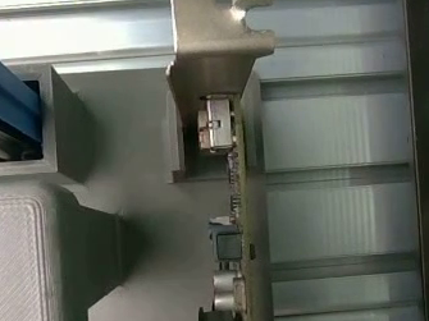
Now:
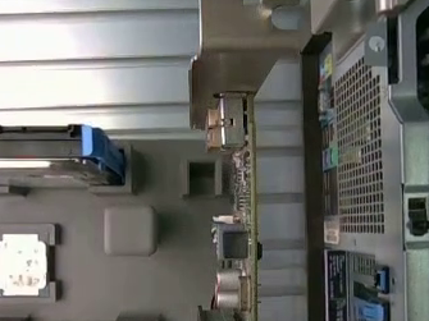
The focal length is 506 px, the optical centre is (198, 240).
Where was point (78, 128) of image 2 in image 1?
out of view
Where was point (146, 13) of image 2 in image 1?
out of view
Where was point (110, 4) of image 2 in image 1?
out of view
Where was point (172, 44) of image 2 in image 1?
out of view
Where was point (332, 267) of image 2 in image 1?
out of view
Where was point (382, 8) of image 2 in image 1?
out of view
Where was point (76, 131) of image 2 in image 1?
out of view
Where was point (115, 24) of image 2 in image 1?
out of view
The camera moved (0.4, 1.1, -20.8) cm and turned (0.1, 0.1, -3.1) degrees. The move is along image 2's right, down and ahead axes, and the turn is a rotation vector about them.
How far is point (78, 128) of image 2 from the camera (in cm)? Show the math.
Same point in image 1: out of view, so can't triangulate
Depth by eye ~ 27.3 cm
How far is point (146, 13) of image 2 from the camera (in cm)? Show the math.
Same point in image 1: out of view, so can't triangulate
Depth by eye ~ 42.3 cm
